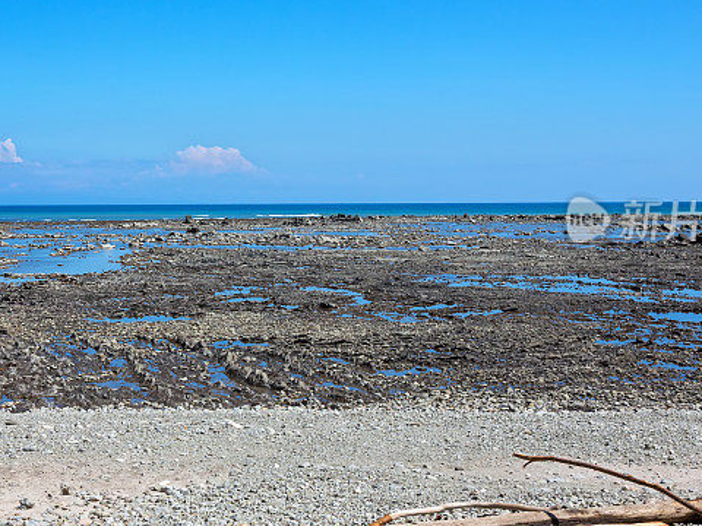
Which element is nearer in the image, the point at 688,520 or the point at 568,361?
the point at 688,520

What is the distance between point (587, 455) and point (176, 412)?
6.66 metres

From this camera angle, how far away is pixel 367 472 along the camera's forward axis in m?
9.48

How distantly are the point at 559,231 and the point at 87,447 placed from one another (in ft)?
234

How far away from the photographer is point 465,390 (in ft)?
50.0

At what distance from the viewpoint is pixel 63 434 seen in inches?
431

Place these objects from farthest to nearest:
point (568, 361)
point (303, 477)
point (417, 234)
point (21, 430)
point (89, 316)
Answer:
point (417, 234), point (89, 316), point (568, 361), point (21, 430), point (303, 477)

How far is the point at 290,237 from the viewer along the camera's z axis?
63.8 meters

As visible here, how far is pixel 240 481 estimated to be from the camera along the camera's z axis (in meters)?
9.08

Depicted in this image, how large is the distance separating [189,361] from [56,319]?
754 centimetres

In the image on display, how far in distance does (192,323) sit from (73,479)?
1322cm

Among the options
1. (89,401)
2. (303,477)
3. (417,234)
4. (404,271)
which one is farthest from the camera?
(417,234)

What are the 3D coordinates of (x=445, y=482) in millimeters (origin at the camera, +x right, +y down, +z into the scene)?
(1131, 2666, 9198)

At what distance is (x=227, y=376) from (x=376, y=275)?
1982 centimetres

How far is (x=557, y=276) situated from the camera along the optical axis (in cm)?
3533

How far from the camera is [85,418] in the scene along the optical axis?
39.5ft

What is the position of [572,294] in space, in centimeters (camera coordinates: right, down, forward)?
(859, 120, 2937)

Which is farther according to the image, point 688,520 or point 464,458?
point 464,458

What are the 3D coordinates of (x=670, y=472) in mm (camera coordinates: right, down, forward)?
(4140, 2719, 10032)

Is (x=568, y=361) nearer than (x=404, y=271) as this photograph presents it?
Yes

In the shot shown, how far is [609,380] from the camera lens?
16259 millimetres

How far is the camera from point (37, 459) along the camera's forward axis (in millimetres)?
9718

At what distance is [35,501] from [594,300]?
2328 cm
